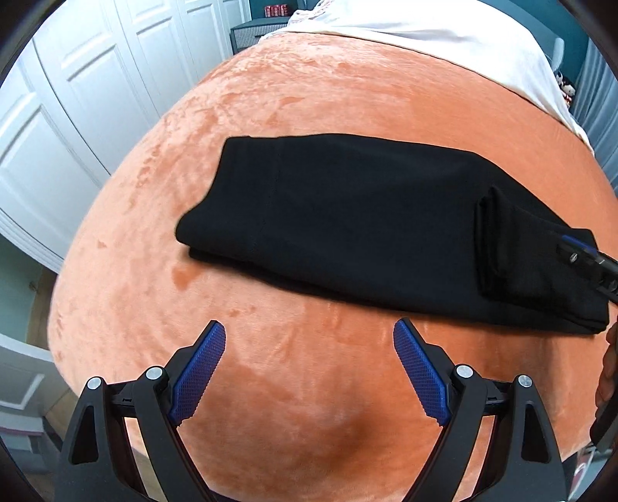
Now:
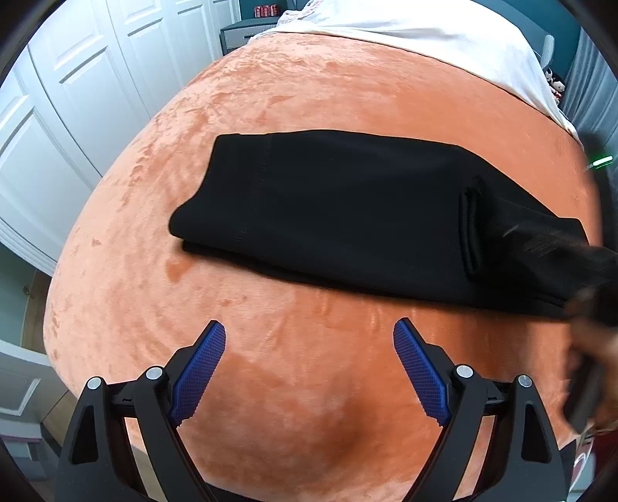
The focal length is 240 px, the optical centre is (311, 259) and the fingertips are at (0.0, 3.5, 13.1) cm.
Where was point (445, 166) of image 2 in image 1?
[459, 173]
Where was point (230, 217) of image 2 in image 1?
[239, 224]
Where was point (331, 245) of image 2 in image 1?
[344, 257]
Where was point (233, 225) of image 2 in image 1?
[242, 233]
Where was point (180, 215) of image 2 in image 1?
[187, 220]
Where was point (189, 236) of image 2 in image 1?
[197, 243]
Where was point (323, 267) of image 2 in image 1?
[335, 280]
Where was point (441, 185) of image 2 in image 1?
[456, 193]
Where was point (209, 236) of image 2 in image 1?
[218, 244]
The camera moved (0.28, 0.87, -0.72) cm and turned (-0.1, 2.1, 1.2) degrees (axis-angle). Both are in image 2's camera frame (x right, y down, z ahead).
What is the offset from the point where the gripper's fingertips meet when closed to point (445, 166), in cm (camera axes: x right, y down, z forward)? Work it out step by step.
In image 1: (459, 173)
Lens distortion: too large to triangulate
Depth: about 25.7 cm
Right of the camera: about 17.2 cm
Down from the camera: about -11.9 cm
From the fingertips = (right, down, depth) - fingertips = (17.2, -11.9, 25.7) - (0.0, 3.5, 13.1) = (17.2, -15.4, 12.6) cm
If I closed now, would that point be between the fingertips? no
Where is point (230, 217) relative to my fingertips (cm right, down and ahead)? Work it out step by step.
In image 1: (239, 224)
Lens distortion: small
Corrected for the turn = (239, 224) rotated by (0.1, -2.1, -1.2) degrees = (229, 225)
Disparity in y = 225 - 217 = 8 px, too small to triangulate
Depth: about 20.3 cm
Right of the camera: about -7.2 cm
Down from the camera: about -3.8 cm
From the fingertips = (right, down, depth) - fingertips = (-7.2, -3.8, 20.3) - (0.0, 3.5, 13.1) = (-7.2, -7.3, 7.2) cm
If I closed now, would that point be between the fingertips? no
